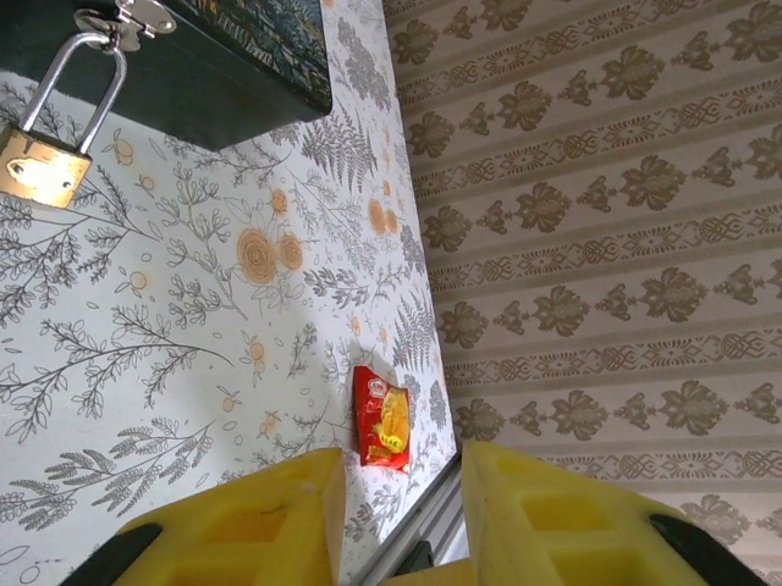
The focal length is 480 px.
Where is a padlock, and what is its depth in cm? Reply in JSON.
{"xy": [42, 170], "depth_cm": 18.7}
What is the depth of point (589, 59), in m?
0.61
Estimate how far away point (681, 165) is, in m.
0.57
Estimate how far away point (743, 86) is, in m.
0.55
